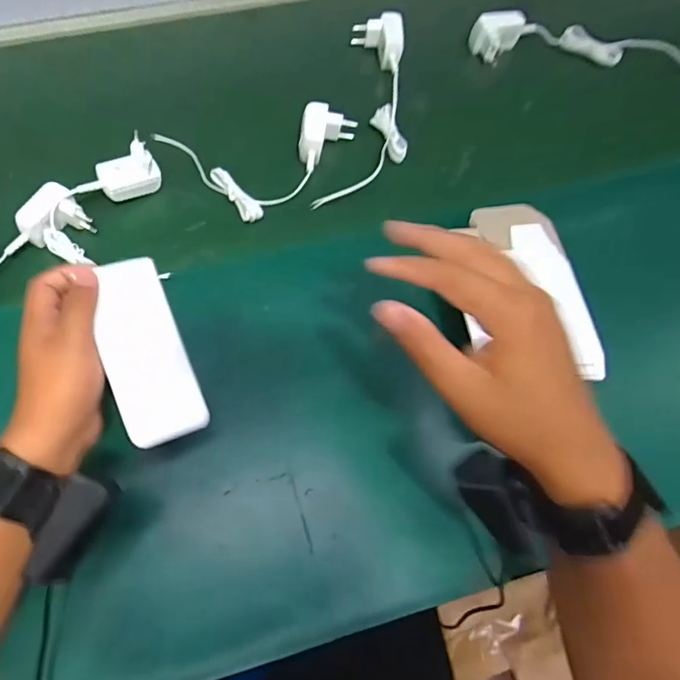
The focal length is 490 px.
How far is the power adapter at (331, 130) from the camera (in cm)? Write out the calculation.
Endpoints: (313, 101), (313, 170)
Real span ~ 7.8 cm
Span in the image = 170 - 101 = 69 px
Depth = focal length * real span / span in the image = 490 * 7.8 / 69 = 55.4 cm
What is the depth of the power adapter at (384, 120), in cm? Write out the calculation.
Endpoints: (396, 11), (353, 194)
Real span ~ 22.2 cm
Span in the image = sqrt((396 - 353)**2 + (194 - 11)**2) = 188 px
Depth = focal length * real span / span in the image = 490 * 22.2 / 188 = 57.9 cm
